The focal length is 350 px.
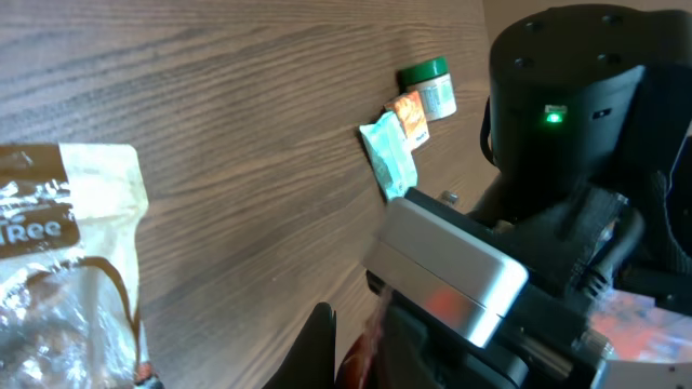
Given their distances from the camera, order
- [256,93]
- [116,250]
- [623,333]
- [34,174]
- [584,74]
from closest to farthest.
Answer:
1. [584,74]
2. [34,174]
3. [116,250]
4. [256,93]
5. [623,333]

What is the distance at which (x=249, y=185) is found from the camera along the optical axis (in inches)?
12.82

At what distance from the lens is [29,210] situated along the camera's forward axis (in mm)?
194

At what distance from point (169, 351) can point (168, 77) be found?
0.212 meters

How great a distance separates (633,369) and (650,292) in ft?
0.864

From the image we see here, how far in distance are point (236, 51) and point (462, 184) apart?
0.505 meters

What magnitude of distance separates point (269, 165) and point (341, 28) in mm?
208

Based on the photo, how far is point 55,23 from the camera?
0.726 feet

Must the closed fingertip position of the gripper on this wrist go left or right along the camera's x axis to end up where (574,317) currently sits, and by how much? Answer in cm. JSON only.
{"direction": "right", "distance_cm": 5.6}

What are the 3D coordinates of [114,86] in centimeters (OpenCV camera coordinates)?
(-16.3, -7.6, 24.4)

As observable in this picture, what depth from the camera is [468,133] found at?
724 millimetres

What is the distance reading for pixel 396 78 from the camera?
1.710 feet

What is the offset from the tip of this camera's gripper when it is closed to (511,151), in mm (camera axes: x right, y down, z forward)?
(73, -53, 57)

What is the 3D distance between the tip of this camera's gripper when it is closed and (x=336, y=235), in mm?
318

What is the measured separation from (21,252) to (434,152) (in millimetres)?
539

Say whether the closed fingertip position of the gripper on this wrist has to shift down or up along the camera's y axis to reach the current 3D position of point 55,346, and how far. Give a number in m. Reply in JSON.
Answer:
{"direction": "down", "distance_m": 0.052}

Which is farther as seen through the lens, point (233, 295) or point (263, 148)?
point (263, 148)

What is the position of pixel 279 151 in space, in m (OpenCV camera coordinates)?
(-0.068, -0.044, 0.353)

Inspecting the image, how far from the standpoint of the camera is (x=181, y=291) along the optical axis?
0.904 ft

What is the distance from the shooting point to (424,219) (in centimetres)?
9.6

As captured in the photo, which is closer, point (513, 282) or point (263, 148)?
point (513, 282)

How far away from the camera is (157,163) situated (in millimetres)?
264

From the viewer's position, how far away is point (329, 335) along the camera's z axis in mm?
67

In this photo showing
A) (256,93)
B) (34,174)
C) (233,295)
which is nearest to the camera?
(34,174)

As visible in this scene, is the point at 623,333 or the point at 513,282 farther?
the point at 623,333

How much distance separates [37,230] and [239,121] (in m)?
0.170

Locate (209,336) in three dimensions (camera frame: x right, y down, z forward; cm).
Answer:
(-11.5, 11.8, 29.1)
